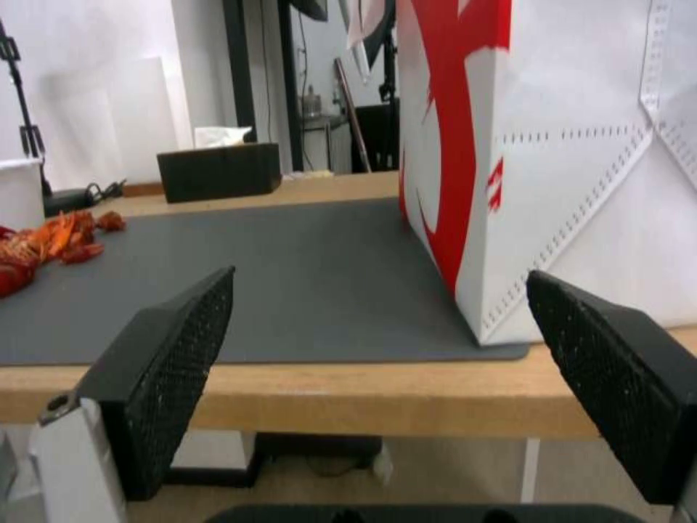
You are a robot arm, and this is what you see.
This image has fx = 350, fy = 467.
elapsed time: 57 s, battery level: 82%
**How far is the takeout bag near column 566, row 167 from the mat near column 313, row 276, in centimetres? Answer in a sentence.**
As the crow flies, the takeout bag near column 566, row 167 to the mat near column 313, row 276 is 22.0cm.

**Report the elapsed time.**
The elapsed time is 57 s.

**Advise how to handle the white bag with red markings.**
Grip it gently and keep it upright.

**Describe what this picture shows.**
A gripper's two black textured fingers face a wooden table with a dark grey mat, a large white bag with red markings, some reddish-orange crayfish-like items and a black box with white tissue sticking out.

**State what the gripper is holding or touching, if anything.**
Nothing; it's open and empty.

